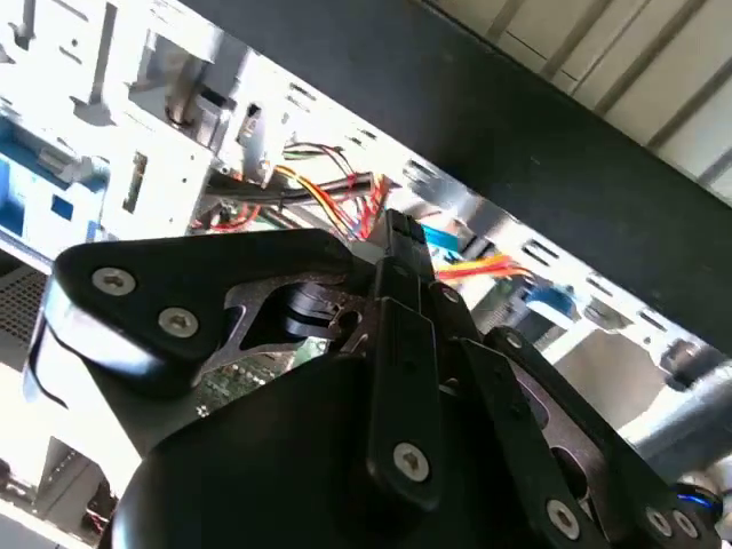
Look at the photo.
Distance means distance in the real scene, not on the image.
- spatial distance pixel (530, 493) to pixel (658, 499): 0.039 metres
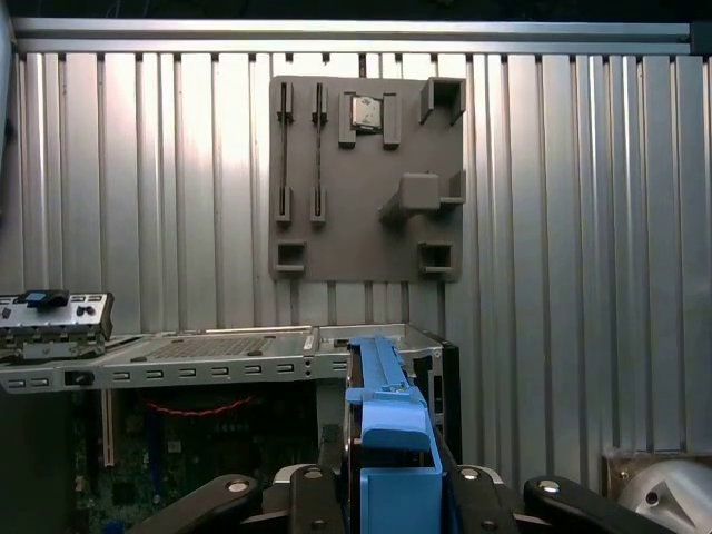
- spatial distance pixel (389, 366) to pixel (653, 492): 0.461 metres
